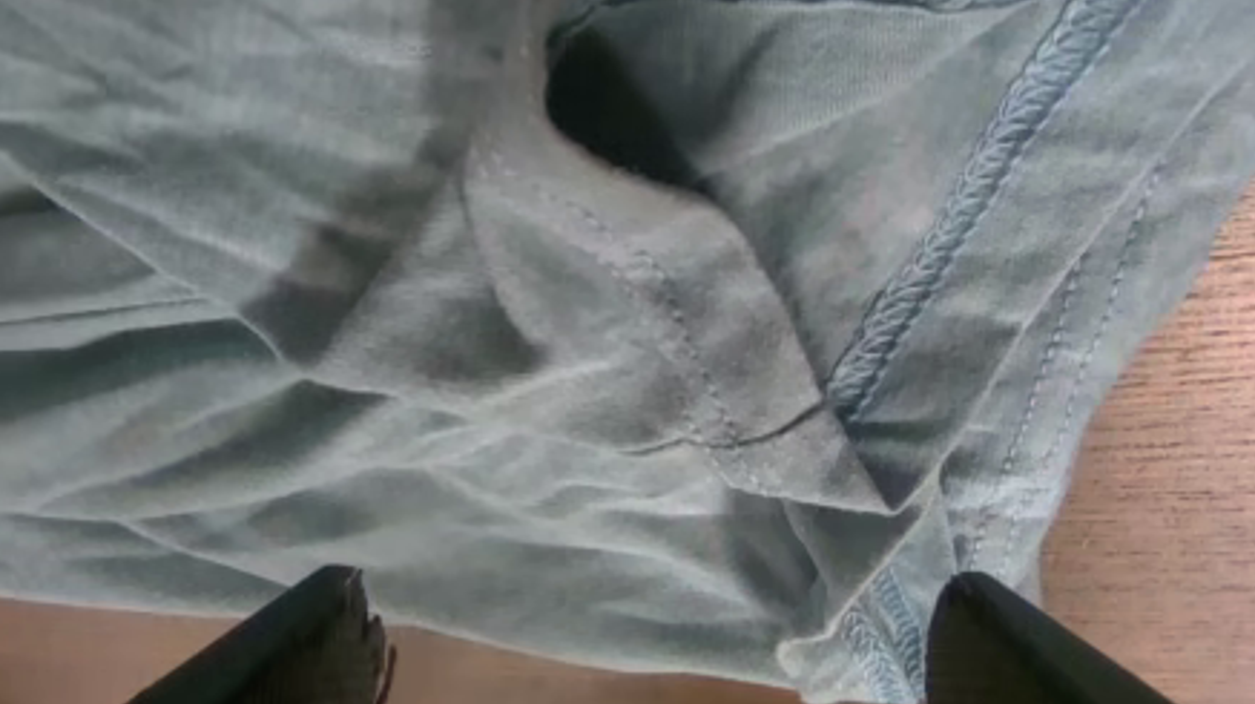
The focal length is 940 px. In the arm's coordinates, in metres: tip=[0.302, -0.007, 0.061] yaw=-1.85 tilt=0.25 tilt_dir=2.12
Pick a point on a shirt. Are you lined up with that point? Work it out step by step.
Shirt: at (891, 622)
Spot straight below the gripper: (724, 254)
Offset right in the image ≈ 0.035 m
Offset up in the image ≈ -0.062 m
Image right, in the arm's axes = (cos(yaw), sin(yaw)) = (cos(-1.85), sin(-1.85)) = (-0.276, -0.961)
Image up, in the arm's axes = (-sin(yaw), cos(yaw)) = (0.961, -0.276)
Move = offset right · image right + offset up · image up = 0.035 · (-0.276, -0.961) + (-0.062) · (0.961, -0.276) = (-0.069, -0.017) m
Target = tip + move = (0.302, -0.007) + (-0.069, -0.017) = (0.233, -0.024) m
Distance to move = √((-0.069)² + (-0.017)²) = 0.071 m
Lined up (within 0.02 m)? 0.071 ≥ 0.02, so no
